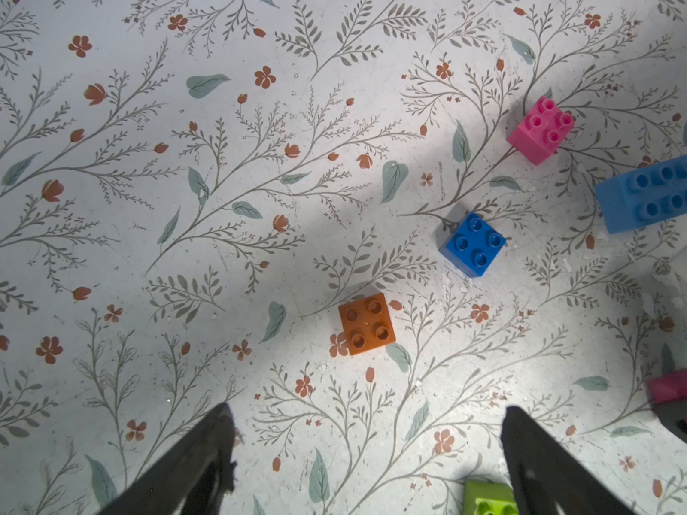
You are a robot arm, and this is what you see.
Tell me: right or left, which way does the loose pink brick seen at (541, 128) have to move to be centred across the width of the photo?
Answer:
Left.
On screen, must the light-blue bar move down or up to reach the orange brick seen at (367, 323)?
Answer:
Down.
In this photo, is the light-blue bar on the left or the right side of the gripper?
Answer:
Right.
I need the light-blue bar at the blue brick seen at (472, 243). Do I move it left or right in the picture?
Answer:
Left.
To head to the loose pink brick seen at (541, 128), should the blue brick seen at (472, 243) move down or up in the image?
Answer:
Up.
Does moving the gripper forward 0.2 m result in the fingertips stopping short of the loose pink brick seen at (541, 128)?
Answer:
No.
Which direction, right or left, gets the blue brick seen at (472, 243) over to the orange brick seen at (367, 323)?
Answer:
Left.
